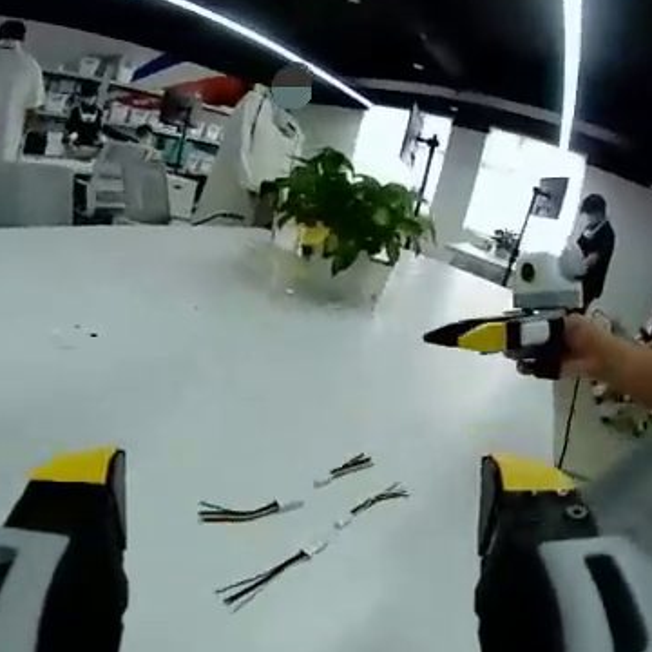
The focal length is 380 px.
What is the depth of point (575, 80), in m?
2.46
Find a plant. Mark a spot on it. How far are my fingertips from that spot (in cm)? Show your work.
Where the fingertips would meet: at (301, 427), depth ≈ 12.4 cm
Plant: at (368, 218), depth ≈ 80.1 cm
Forward = object depth − fingertip depth = 80.1 − 12.4 = 67.7 cm
Right of the fingertips ≈ 12.8 cm
Down from the fingertips ≈ -18.1 cm
Straight-line distance = √(forward² + right² + down²) = √(67.7² + 12.8² + (-18.1)²) = 71.2 cm
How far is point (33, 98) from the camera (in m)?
1.80
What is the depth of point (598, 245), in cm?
287.8
